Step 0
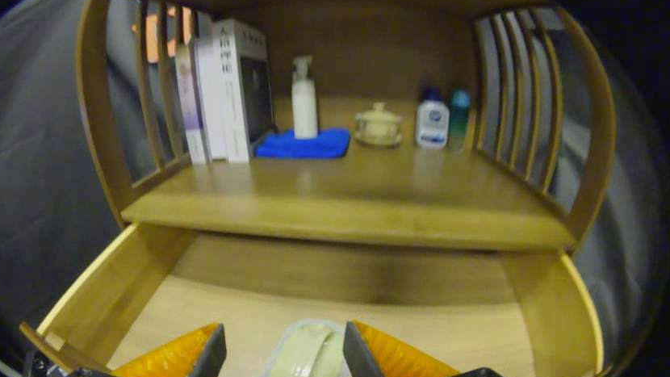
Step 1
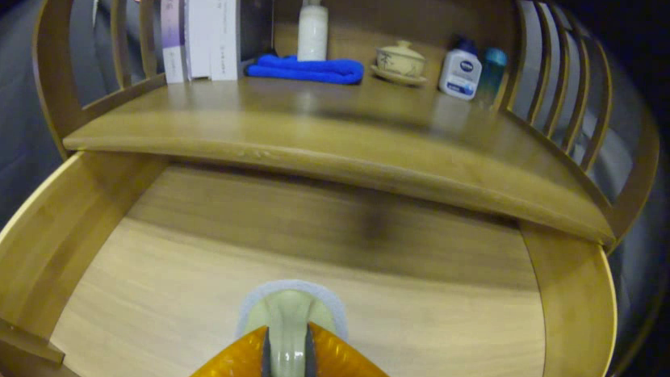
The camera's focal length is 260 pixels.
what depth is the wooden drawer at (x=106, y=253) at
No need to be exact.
The wooden drawer at (x=106, y=253) sits about 17 centimeters away.
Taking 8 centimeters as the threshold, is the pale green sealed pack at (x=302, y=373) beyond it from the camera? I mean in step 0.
yes
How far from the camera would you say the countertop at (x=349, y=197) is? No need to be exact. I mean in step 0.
About 27 centimeters.
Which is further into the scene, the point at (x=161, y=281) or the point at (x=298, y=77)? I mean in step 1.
the point at (x=298, y=77)
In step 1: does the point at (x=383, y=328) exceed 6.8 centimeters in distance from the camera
yes
